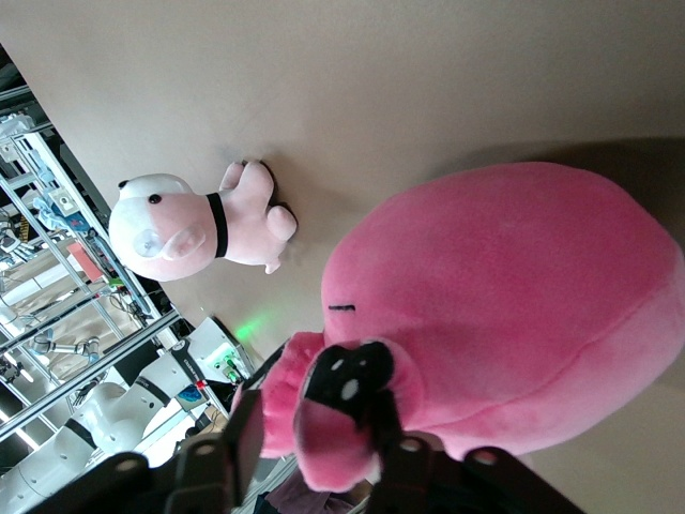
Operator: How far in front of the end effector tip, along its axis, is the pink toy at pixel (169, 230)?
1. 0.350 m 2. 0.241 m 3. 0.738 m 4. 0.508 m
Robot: 2
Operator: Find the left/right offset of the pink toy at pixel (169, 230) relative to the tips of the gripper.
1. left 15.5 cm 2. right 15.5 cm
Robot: 1
